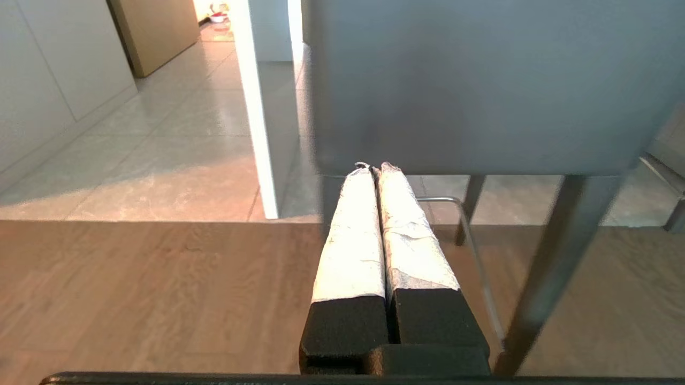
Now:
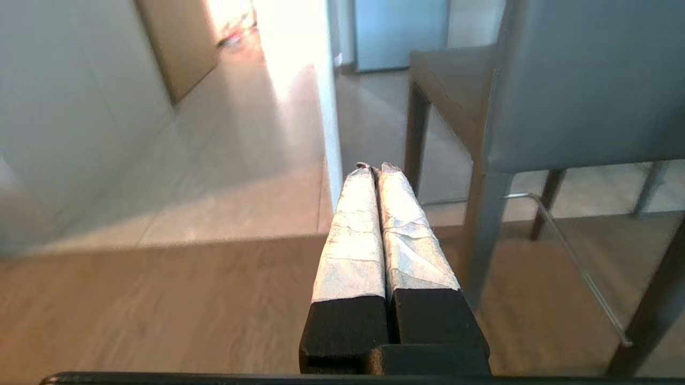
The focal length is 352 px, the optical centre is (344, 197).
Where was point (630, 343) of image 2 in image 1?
[505, 351]
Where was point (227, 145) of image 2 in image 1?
[183, 125]
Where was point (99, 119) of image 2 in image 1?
[44, 88]
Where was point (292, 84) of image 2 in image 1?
hidden
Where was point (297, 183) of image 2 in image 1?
[241, 170]
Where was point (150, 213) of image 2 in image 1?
[87, 188]
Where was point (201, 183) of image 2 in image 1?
[146, 162]
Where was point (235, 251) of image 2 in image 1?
[161, 233]
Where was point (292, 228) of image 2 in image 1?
[225, 214]
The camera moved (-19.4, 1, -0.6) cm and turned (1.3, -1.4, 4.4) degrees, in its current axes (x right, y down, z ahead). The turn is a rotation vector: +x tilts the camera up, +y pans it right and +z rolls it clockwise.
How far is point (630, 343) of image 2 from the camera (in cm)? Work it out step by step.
In image 1: (505, 351)
Lens distortion: small
With the camera's turn undone = (505, 351) rotated by (-1.3, 1.4, -4.4) degrees = (529, 349)
Parallax in x = 529 − 630 = -101 px
Pixels from centre = 529 − 344 = 185 px
Depth = (focal length × move right − pixels from centre × move ahead) ÷ parallax = (352 × (-19.4) − 185 × (-0.6)) ÷ (-101) = (-6828.8 − (-111)) ÷ (-101) = -6717.8 ÷ (-101) = 66.5 cm
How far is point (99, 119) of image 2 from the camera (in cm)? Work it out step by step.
In image 1: (44, 88)
Lens distortion: small
With the camera's turn undone = (44, 88) rotated by (-1.3, 1.4, -4.4) degrees = (53, 121)
Parallax in x = 53 − 99 = -46 px
Pixels from centre = 53 − 344 = -291 px
Depth = (focal length × move right − pixels from centre × move ahead) ÷ parallax = (352 × (-19.4) − (-291) × (-0.6)) ÷ (-46) = (-6828.8 − 174.6) ÷ (-46) = -7003.4 ÷ (-46) = 152.2 cm
